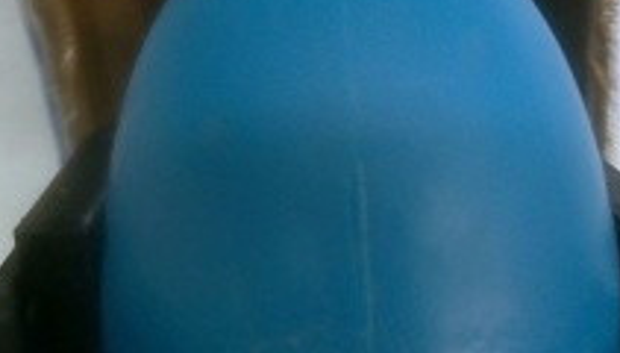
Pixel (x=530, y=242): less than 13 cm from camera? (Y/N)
Y.
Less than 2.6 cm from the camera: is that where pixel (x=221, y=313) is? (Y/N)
N.
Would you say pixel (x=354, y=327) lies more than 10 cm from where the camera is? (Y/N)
N.
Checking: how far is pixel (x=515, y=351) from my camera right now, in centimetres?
Approx. 6.5 cm.
